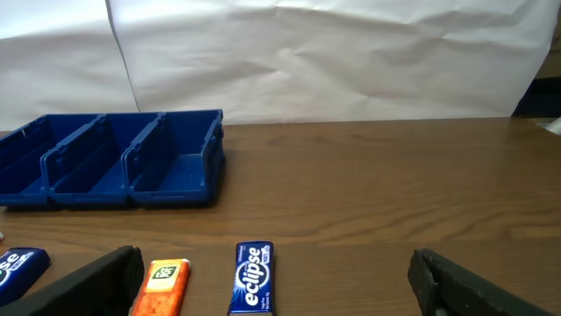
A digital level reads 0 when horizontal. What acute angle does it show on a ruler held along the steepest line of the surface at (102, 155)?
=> 88°.
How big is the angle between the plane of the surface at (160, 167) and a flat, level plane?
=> 87°.
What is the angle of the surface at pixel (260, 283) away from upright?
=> 80°.
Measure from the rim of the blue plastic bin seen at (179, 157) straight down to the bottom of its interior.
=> 79 mm.
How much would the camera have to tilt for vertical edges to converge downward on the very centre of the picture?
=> 60°.
